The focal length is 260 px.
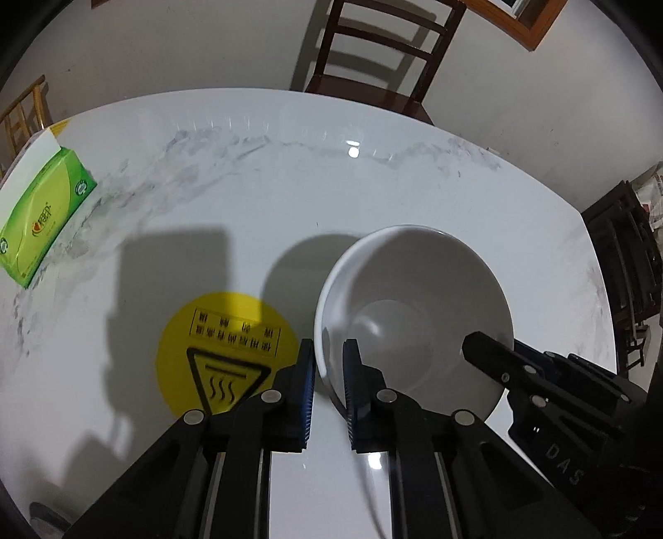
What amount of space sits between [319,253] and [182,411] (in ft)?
0.477

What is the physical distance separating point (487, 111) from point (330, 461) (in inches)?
45.99

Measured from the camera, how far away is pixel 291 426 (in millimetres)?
68

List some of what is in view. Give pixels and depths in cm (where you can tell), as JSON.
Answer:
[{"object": "green tissue box", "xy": [44, 220]}, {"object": "white bowl", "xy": [414, 298], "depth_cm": 16.5}, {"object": "dark wooden chair", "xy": [381, 39]}, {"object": "white marble table", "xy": [290, 186], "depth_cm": 20.2}, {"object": "round yellow hot-surface sticker", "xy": [223, 353], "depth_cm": 14.6}]

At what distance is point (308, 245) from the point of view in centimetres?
18.5

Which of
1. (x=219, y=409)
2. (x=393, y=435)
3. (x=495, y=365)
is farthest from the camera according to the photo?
(x=219, y=409)

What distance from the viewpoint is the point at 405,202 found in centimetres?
22.3

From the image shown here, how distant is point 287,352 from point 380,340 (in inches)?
2.39

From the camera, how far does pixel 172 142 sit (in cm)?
19.7

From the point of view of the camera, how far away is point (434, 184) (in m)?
0.245

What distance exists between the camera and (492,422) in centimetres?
16.3

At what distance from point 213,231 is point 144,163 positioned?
0.407ft

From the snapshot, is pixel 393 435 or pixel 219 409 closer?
pixel 393 435

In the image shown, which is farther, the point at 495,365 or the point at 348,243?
the point at 348,243

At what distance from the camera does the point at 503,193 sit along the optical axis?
0.281 meters

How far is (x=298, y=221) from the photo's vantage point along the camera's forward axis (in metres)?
0.191

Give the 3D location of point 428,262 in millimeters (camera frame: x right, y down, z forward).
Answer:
(60, -12, 148)

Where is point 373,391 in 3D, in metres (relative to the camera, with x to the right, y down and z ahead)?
(0.015, 0.038, 0.081)
